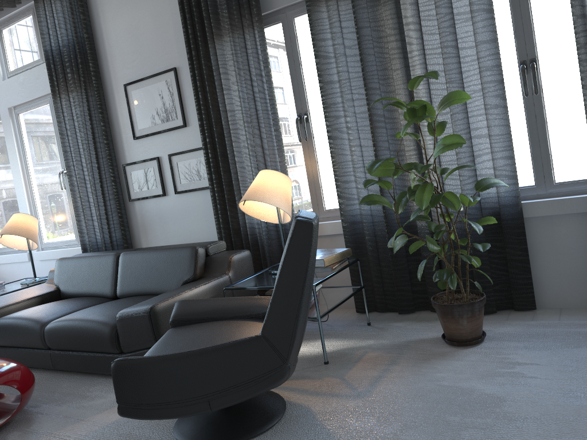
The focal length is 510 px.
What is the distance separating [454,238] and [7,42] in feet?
15.4

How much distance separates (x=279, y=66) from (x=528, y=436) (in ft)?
8.83

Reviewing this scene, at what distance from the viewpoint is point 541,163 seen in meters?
2.78

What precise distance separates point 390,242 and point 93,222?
3.10 m

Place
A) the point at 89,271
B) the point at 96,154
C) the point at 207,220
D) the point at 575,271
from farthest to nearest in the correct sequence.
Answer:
the point at 96,154, the point at 207,220, the point at 89,271, the point at 575,271

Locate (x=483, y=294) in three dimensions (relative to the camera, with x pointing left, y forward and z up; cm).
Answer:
(-95, 253, -47)

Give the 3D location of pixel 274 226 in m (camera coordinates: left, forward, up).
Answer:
(0.13, 3.52, -0.19)

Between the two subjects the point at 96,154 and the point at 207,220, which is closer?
the point at 207,220

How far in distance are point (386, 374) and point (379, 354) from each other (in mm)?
249

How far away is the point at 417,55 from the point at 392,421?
195cm

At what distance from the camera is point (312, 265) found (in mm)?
1938

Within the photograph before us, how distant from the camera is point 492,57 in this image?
2.74 meters

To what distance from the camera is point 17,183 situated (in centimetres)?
519

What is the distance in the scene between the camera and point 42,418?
2.44m

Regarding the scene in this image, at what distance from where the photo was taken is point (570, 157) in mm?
2733

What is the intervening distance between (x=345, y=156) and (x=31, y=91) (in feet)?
11.1

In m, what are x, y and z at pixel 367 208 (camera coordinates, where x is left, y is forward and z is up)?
(-0.46, 3.18, -0.06)

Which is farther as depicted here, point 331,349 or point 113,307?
point 113,307

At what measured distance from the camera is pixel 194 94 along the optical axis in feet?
12.4

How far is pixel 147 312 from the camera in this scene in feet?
8.42

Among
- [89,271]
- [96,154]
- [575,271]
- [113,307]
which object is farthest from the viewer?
[96,154]

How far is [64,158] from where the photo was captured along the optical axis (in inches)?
180

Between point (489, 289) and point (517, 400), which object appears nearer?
point (517, 400)
